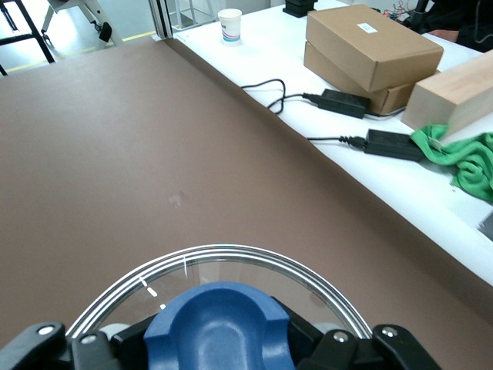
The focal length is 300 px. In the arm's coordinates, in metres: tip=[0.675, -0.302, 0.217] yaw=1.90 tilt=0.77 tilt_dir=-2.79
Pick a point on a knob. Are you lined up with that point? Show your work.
Knob: pixel (219, 327)
Spot straight below the gripper: (247, 367)
Offset right in the image ~ 0.000 m
Offset up in the image ~ -0.023 m (as if seen from straight overhead; perspective puts the point's pixel above the landing spot)
Image right, in the arm's axes = (cos(yaw), sin(yaw)) = (cos(1.90), sin(1.90)) = (-0.323, 0.946)
Image up, in the arm's axes = (-sin(yaw), cos(yaw)) = (-0.946, -0.323)
Move = offset right * image right + offset up * image up = 0.000 * (-0.323, 0.946) + (-0.023) * (-0.946, -0.323) = (0.022, 0.007) m
Goal = tip + move = (0.675, -0.302) + (0.022, 0.007) = (0.697, -0.295) m
Distance to move = sqrt(0.022**2 + 0.007**2) = 0.023 m
Lined up (within 0.02 m)? 0.023 >= 0.02, so no
